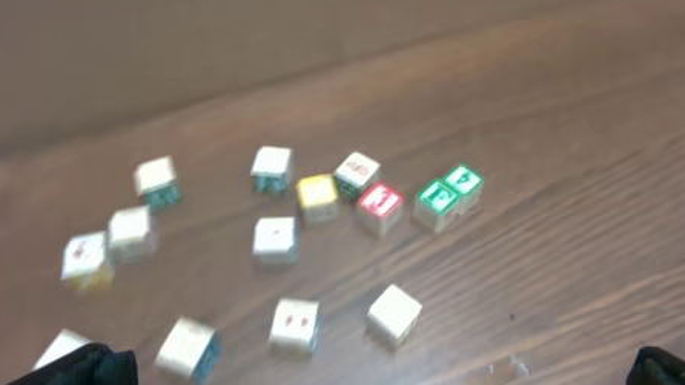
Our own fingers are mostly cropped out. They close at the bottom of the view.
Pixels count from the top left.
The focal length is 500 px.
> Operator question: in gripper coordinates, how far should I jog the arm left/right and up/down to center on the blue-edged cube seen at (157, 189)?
Shift 18.6 cm to the left and 11.9 cm down.
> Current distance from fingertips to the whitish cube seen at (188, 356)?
29.8 cm away.
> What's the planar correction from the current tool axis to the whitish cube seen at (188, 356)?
The in-plane displacement from the gripper axis to the whitish cube seen at (188, 356) amounts to 12.4 cm to the left and 18.5 cm down.
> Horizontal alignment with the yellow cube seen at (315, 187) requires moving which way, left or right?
I'm going with left.
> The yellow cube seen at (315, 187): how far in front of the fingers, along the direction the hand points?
Looks like 33.6 cm.
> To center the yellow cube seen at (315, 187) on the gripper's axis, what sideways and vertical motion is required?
In the gripper's frame, pointing the fingers straight at the yellow cube seen at (315, 187) calls for a shift of 4.2 cm to the left and 11.6 cm down.
